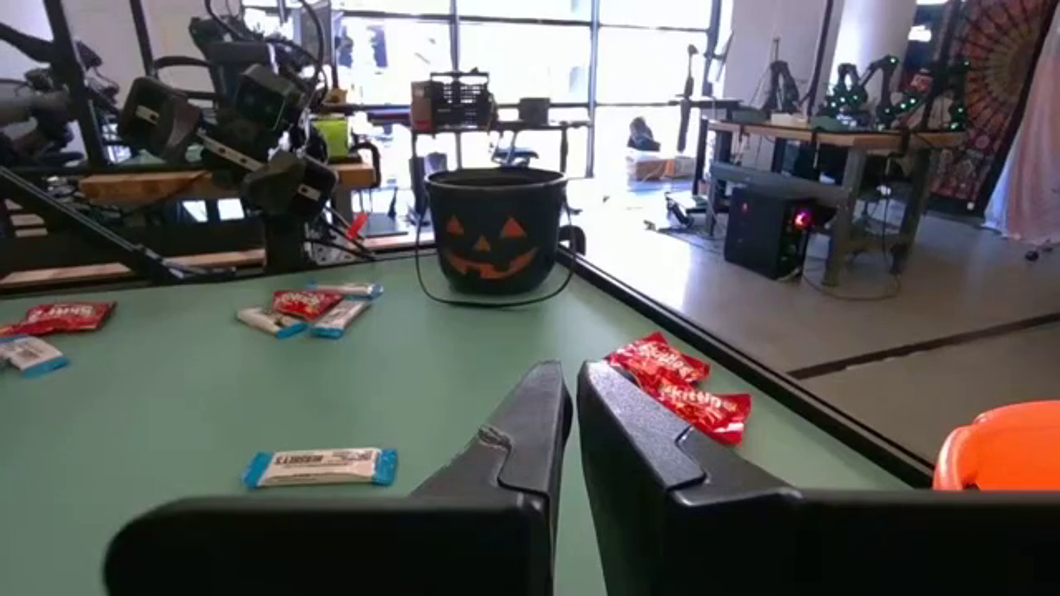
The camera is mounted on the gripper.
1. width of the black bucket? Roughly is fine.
roughly 138 mm
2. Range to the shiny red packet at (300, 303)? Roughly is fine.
Depth: 578 mm.
